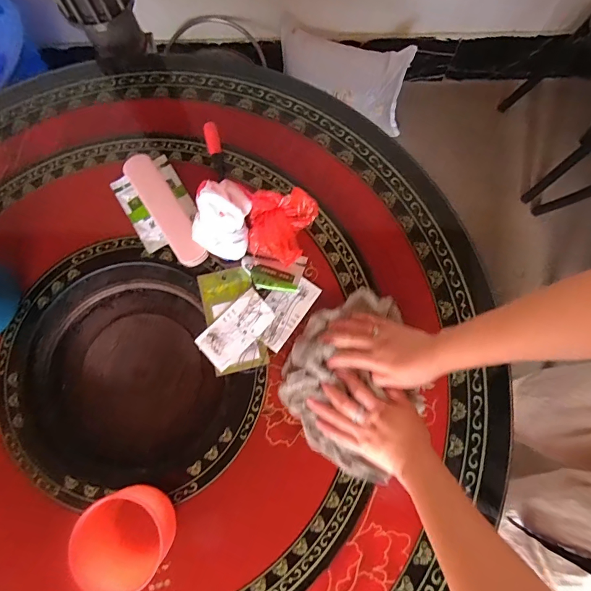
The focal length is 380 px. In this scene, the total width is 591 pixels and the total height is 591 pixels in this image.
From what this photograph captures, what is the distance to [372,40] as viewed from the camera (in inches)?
49.00

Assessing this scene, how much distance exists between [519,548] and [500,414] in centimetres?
24.2

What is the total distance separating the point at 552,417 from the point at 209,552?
1.962ft

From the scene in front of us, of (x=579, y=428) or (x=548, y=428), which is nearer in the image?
(x=579, y=428)

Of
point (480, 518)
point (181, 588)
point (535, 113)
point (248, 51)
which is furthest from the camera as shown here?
point (535, 113)

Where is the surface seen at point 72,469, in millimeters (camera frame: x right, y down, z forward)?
(-316, 247, 543)

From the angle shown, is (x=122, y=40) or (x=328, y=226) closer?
(x=328, y=226)

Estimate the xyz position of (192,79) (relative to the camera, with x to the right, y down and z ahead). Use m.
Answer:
(-0.187, -0.392, 0.696)

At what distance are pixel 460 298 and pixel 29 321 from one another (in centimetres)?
67.3

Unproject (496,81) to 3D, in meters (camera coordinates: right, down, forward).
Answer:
(0.712, -0.758, 1.361)

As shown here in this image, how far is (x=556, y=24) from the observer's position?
1.246 m

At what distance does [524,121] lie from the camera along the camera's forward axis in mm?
1450

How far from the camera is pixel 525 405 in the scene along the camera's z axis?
2.420 ft

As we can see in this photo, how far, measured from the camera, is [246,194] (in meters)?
0.560

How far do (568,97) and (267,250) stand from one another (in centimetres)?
142.2

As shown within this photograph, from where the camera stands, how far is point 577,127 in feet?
4.654

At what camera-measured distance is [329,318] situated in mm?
558

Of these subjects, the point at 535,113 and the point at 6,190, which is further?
the point at 535,113

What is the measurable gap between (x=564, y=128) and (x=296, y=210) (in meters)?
1.414

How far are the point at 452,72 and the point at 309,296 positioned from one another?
47.98 inches

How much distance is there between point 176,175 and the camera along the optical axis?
61.5cm

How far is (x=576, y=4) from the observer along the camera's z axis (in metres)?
1.164

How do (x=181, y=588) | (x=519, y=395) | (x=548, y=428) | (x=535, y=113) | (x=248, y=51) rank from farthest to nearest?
(x=535, y=113)
(x=248, y=51)
(x=519, y=395)
(x=548, y=428)
(x=181, y=588)
